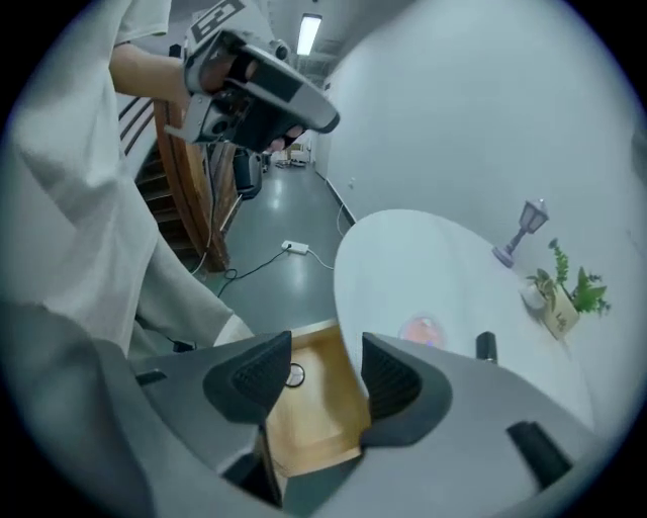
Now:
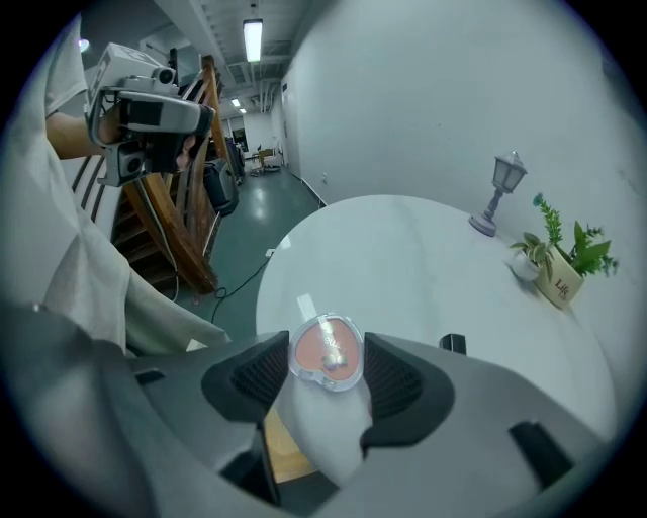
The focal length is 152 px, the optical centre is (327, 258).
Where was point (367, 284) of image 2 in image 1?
[422, 286]
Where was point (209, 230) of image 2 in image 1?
[229, 209]
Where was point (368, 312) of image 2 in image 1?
[425, 307]
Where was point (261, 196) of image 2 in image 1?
[281, 188]
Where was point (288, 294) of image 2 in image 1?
[360, 282]
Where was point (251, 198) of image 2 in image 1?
[272, 188]
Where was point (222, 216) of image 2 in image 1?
[244, 199]
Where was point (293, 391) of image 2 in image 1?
hidden
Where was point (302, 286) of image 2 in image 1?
[372, 278]
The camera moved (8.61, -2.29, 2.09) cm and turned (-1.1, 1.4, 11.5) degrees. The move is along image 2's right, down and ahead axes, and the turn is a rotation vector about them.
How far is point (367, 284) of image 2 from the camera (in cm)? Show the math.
In image 1: (422, 286)
Lens distortion: too large to triangulate
Estimated depth ≈ 17.7 cm
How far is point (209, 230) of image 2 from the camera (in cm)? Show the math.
In image 1: (229, 209)
Lens distortion: too large to triangulate
Estimated depth ≈ 141.6 cm
